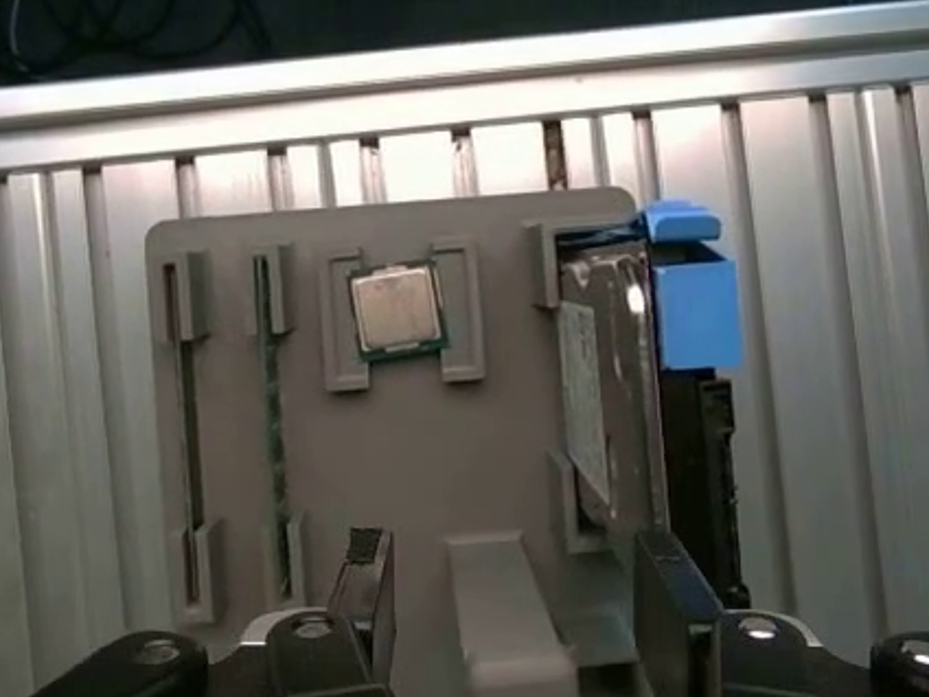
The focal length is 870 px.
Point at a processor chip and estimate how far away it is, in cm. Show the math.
Position in the image: (399, 318)
Opposite edges: (391, 267), (403, 353)
Apparent size = sqrt((403 - 391)^2 + (353 - 267)^2) = 87 px
Real size: about 3.6 cm
Depth = focal length * real size / apparent size = 870 * 3.6 / 87 = 36.0 cm
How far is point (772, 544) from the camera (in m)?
0.374
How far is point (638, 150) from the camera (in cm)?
38.2
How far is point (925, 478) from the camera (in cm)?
37.8
